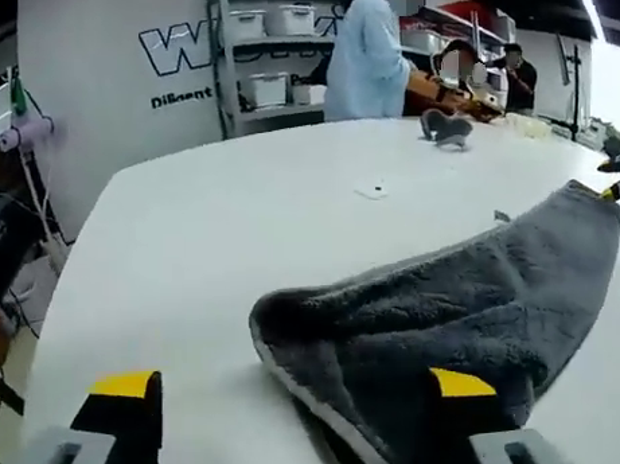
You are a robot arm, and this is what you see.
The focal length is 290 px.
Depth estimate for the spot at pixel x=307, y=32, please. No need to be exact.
Roughly 171 cm.
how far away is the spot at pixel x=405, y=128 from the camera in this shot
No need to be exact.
Roughly 88 cm.
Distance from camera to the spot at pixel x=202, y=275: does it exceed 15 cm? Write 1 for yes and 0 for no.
1
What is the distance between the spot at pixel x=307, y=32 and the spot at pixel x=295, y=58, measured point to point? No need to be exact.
Roughly 68 cm.
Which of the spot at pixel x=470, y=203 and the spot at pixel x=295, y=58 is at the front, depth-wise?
The spot at pixel x=470, y=203.
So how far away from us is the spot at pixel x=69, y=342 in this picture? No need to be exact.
Roughly 18 cm.
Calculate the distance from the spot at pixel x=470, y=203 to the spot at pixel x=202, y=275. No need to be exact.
Roughly 38 cm.
